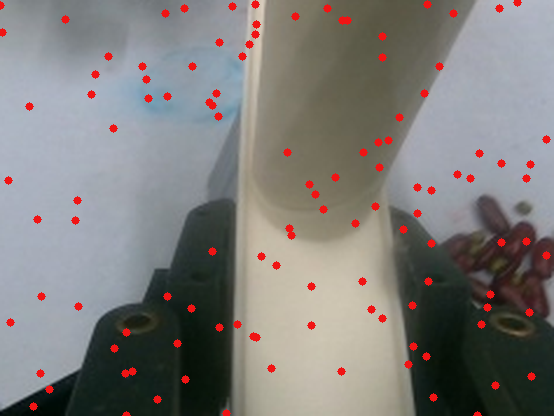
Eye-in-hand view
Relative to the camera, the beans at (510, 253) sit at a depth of 17.4 cm.
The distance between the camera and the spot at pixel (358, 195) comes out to 9.3 cm.
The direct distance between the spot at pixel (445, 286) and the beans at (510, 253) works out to 10.9 cm.
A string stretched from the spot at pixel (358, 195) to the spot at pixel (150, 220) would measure 11.2 cm.
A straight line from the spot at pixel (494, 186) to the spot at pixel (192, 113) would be 12.3 cm long.
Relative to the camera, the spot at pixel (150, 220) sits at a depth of 18.7 cm.
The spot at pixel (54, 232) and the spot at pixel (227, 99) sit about 8.9 cm from each other.
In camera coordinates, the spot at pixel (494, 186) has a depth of 19.3 cm.
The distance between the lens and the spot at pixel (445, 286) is 7.9 cm.
